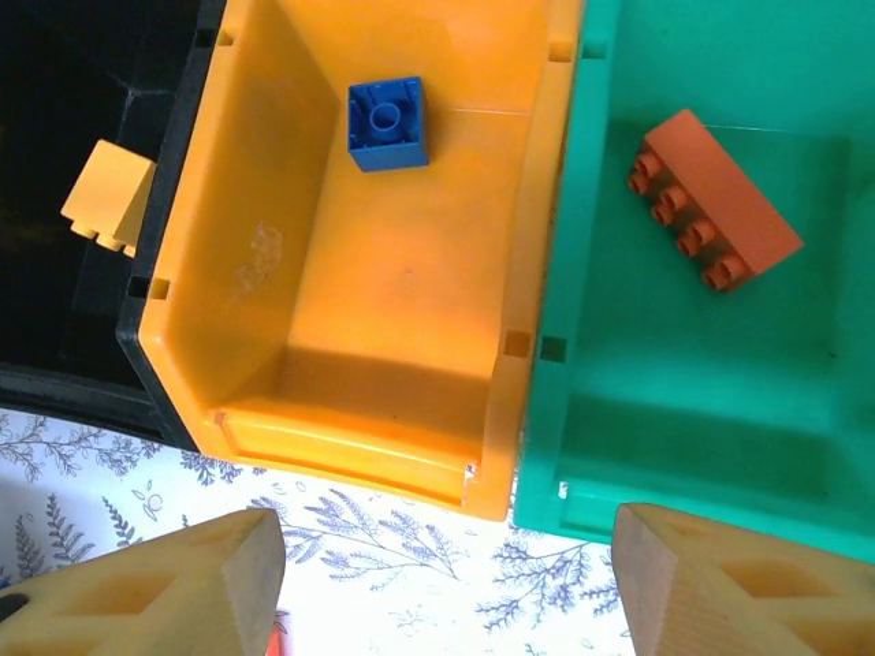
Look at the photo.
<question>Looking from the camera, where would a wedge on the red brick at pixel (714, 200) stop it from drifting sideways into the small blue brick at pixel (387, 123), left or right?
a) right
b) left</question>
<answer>b</answer>
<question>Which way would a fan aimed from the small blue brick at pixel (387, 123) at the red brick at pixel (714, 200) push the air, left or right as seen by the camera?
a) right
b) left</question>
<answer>a</answer>
